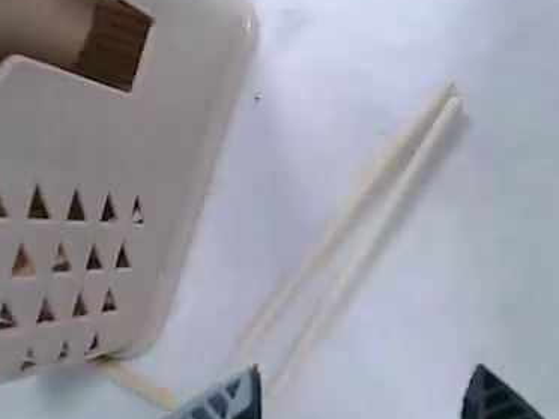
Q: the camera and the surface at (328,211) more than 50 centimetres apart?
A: no
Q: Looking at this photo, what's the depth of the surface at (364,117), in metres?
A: 0.214 metres
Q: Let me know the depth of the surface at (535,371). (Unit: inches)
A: 8.0 inches
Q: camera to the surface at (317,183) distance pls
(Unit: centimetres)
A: 21.8 centimetres
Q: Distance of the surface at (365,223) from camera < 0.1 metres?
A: no
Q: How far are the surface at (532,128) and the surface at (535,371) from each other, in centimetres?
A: 7.3 centimetres
